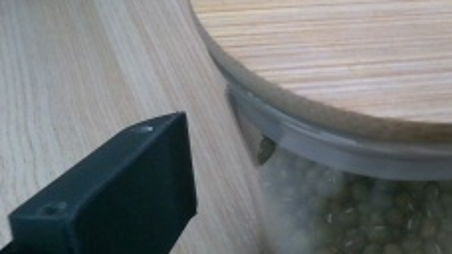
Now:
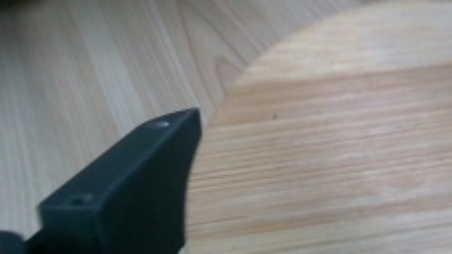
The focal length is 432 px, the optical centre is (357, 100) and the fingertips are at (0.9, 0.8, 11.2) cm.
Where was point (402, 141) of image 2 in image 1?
out of view
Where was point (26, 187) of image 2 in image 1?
[24, 95]
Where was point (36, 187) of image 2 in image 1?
[34, 95]
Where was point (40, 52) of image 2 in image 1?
out of view
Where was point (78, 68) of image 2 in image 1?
[79, 2]
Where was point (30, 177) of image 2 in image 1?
[29, 87]
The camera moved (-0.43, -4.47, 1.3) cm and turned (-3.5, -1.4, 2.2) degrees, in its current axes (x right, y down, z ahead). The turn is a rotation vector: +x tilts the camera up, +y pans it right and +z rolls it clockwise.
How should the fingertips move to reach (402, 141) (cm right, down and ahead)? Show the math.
In image 1: out of view, so can't triangulate
Depth by eye ≈ 7.2 cm
Right of the camera = (x - centre x) · depth / focal length = (402 - 357) · 7.2 / 432 = 0.8 cm
Down from the camera = (y - centre y) · depth / focal length = (141 - 100) · 7.2 / 432 = 0.7 cm
Offset = (right, down, depth) - fingertips = (0.8, 0.7, 7.2) - (0.9, 0.8, 11.2) = (-0.1, -0.1, -4.0) cm
Between the fingers? maybe
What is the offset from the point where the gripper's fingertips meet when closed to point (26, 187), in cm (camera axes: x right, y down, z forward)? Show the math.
In image 1: (24, 95)
Lens distortion: small
Corrected for the turn = (24, 95) rotated by (3.5, 1.4, -2.2) degrees = (40, 81)
Disparity in y = 81 - 187 = -106 px
Pixels from centre = 81 - 100 = -19 px
Depth = (focal length · move down - pixels from centre · move ahead) / disparity = (432 · (-4.47) - (-19) · 1.3) / (-106) = (-1931.04 - (-24.7)) / (-106) = -1906.34 / (-106) = 18.0 cm
Right of the camera = (x - centre x) · depth / focal length = (26 - 357) · 18.0 / 432 = -13.8 cm
Down from the camera = (y - centre y) · depth / focal length = (187 - 100) · 18.0 / 432 = 3.6 cm
Offset = (right, down, depth) - fingertips = (-13.8, 3.6, 18.0) - (0.9, 0.8, 11.2) = (-14.7, 2.8, 6.8) cm
Between the fingers? no
